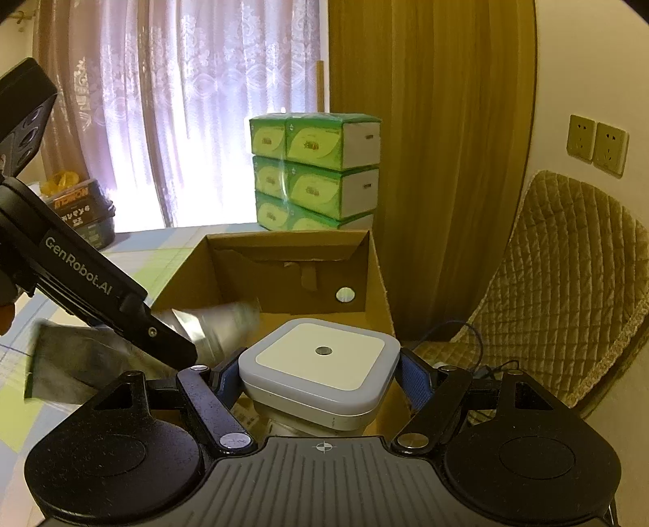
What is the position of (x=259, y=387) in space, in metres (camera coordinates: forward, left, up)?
(0.105, 0.023, -0.039)

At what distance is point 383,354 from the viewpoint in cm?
11.9

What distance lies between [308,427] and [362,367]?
0.102 ft

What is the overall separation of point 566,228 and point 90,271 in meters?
0.669

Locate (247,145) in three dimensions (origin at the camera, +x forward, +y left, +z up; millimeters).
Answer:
(1373, 376, 671)

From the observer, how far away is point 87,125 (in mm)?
1171

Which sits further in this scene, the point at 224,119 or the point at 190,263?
the point at 224,119

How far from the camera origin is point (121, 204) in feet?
4.770

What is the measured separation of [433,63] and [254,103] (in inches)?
40.25

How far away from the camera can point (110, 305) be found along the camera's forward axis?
0.093 meters

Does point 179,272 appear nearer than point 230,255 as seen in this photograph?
Yes

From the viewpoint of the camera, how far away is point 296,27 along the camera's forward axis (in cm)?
101.6

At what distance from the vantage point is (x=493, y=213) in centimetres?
69.7

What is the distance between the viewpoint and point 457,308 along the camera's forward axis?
876 mm

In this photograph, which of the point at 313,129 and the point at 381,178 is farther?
the point at 381,178

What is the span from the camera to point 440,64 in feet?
1.603

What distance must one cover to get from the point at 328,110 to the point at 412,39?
9.78 inches
